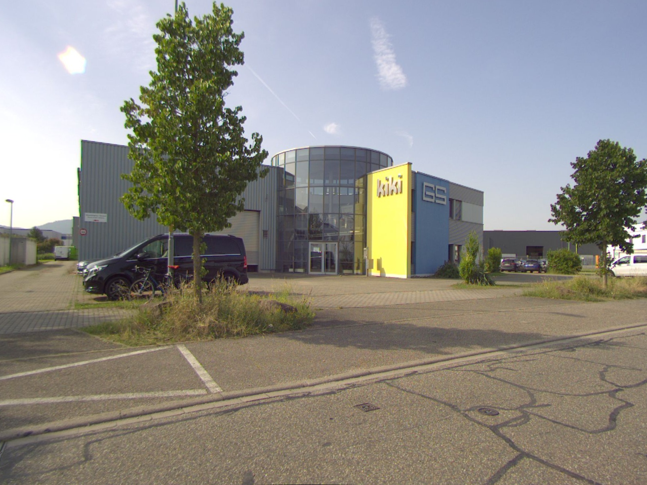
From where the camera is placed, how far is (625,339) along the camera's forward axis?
7342 millimetres

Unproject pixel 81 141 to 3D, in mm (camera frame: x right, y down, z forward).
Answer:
(-14718, -5895, 23718)

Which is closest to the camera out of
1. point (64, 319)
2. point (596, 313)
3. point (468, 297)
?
point (64, 319)

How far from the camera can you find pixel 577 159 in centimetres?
1576

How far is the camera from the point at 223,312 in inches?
290

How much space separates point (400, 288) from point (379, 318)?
617 centimetres

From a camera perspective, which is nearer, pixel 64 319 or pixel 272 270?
pixel 64 319

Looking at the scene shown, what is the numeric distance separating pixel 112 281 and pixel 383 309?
7.59 meters

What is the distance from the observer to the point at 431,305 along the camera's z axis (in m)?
10.6

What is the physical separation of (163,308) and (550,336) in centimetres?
719

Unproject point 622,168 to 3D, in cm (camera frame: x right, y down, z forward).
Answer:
(1066, -254, 1460)

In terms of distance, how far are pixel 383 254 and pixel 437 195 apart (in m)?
6.21

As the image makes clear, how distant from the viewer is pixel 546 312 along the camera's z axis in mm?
10145

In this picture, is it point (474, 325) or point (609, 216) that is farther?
point (609, 216)

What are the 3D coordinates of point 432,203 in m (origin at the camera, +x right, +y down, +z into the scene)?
(7.67, -2.69, 28.51)

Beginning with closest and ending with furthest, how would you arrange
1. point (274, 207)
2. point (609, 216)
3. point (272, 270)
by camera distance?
point (609, 216) < point (272, 270) < point (274, 207)

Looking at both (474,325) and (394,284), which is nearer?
(474,325)

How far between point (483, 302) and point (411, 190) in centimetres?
1633

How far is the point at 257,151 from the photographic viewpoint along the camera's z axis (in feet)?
24.3

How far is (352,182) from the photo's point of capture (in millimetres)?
28697

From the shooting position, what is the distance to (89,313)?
847cm

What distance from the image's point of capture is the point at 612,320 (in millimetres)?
9259

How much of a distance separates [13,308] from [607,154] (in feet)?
62.9
